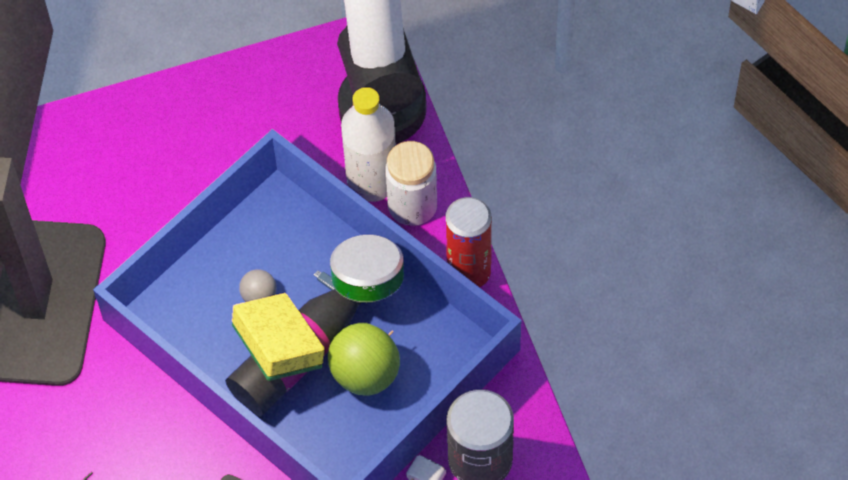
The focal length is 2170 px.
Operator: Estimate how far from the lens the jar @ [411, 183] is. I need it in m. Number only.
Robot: 2.57
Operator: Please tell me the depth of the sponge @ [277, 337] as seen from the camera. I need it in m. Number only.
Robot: 2.48
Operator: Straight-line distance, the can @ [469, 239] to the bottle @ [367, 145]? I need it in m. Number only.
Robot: 0.18
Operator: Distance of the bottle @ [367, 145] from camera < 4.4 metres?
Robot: Yes
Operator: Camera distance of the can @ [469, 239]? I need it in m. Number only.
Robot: 2.50
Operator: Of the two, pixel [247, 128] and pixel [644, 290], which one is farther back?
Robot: pixel [644, 290]
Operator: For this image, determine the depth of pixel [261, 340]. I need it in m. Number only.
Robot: 2.47
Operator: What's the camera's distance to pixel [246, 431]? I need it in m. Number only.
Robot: 2.48
